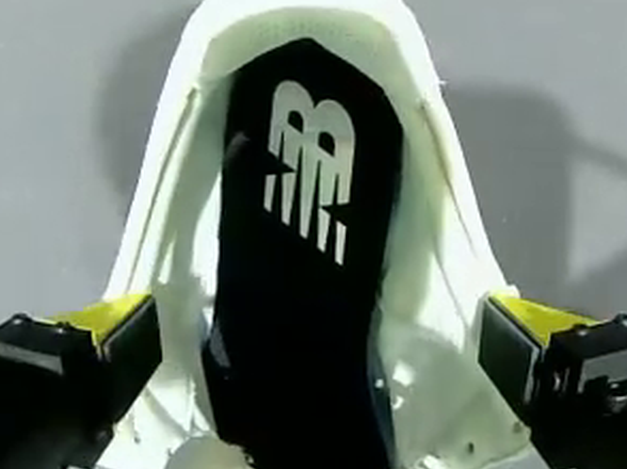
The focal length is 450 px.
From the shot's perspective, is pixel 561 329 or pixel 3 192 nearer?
pixel 561 329

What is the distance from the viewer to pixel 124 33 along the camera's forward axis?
17.7 centimetres

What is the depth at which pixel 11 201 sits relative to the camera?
0.624ft

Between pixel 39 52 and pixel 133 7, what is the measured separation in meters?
0.054

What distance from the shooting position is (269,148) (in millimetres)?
148

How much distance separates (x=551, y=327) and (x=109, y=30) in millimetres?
203

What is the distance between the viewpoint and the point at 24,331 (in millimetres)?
74

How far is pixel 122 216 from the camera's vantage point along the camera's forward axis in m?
0.195

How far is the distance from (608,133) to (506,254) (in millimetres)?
88

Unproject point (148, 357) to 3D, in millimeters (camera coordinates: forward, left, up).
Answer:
(104, 40, -32)

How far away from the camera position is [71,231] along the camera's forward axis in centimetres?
19.5

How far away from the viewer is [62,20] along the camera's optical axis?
17.3 cm

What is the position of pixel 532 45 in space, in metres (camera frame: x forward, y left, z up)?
(0.188, -0.107, 0.088)

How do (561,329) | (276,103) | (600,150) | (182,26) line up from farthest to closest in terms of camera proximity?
(600,150)
(182,26)
(276,103)
(561,329)

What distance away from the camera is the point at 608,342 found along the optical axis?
71mm

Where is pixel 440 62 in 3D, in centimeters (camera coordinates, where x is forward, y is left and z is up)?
(18.8, -5.8, 7.6)

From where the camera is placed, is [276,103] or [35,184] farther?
[35,184]

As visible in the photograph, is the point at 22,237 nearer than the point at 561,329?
No

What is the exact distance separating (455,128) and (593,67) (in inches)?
3.54

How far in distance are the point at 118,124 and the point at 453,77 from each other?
15.4cm

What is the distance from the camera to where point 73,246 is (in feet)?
0.644

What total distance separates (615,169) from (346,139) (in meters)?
0.164

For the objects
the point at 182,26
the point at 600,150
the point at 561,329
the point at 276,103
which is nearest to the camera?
the point at 561,329
